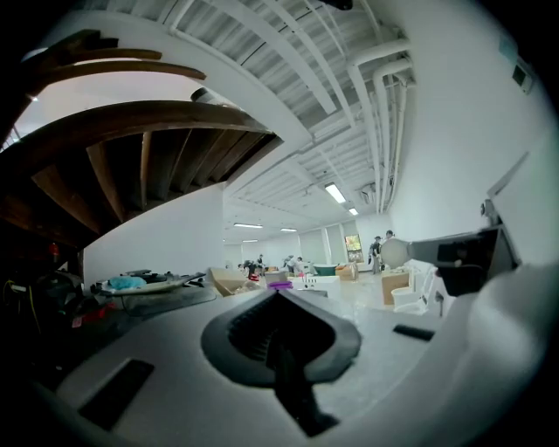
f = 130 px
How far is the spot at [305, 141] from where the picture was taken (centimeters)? 131.2 cm
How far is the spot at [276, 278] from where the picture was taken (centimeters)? 480.4 cm
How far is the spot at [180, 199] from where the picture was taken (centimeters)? 147.6 cm
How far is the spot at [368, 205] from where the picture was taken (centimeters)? 434.0 cm
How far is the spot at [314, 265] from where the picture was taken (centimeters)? 597.3 cm
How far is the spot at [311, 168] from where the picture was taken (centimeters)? 223.5 cm
